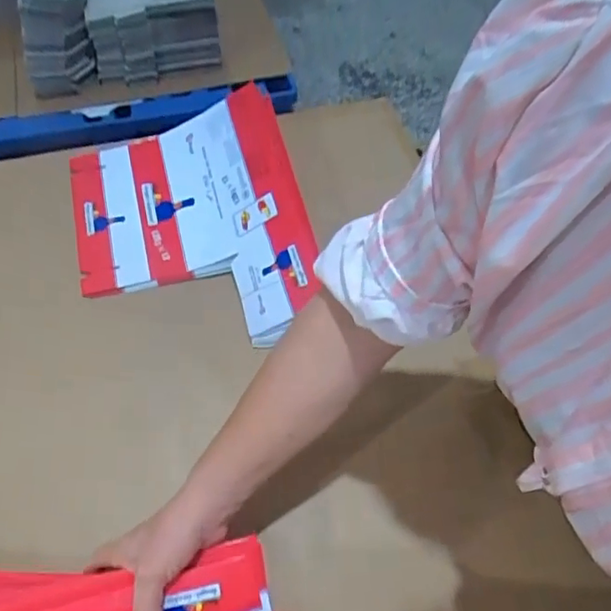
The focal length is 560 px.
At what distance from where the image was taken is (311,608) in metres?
0.553

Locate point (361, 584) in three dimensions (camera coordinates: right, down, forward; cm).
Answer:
(5.6, 27.8, 56.2)

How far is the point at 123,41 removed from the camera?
1.676 metres

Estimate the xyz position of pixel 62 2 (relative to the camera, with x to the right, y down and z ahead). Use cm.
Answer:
(-76.3, -95.2, 169.5)

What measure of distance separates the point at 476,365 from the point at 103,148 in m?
0.593

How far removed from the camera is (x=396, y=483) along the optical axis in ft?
1.945

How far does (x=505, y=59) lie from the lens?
24.1 centimetres

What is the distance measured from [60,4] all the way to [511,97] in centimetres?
188.7

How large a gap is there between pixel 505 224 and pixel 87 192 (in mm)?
633

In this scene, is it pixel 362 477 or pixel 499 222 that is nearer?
pixel 499 222

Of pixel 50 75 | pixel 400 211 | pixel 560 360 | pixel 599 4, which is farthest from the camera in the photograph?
pixel 50 75

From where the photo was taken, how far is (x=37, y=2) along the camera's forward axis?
1.656m

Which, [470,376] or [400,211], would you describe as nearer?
[400,211]

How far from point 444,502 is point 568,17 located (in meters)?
0.484

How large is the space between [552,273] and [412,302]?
104 millimetres

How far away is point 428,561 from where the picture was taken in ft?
1.873

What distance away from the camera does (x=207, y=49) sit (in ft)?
6.008

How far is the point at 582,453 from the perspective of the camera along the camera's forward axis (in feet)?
1.001

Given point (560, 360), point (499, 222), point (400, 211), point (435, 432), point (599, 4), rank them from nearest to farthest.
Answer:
point (599, 4) < point (499, 222) < point (560, 360) < point (400, 211) < point (435, 432)

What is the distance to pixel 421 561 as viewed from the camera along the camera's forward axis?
0.571m

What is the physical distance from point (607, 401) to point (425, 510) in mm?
352

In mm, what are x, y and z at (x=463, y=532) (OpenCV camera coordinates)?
(162, 232, 580)
